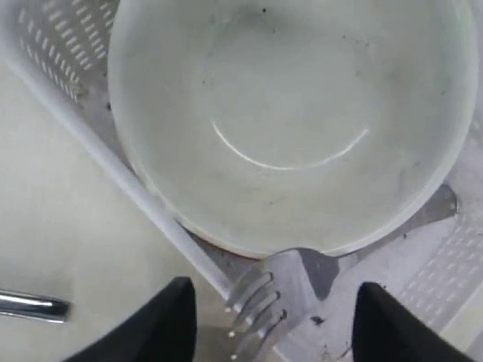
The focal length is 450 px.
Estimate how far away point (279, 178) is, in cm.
20.7
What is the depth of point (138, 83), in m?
0.168
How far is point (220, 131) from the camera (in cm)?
20.7
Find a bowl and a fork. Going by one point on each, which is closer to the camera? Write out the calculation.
Bowl: at (298, 122), depth: about 21.0 cm
Fork: at (282, 288), depth: about 15.8 cm
Comparison: 15.8 < 21.0
Closer: fork
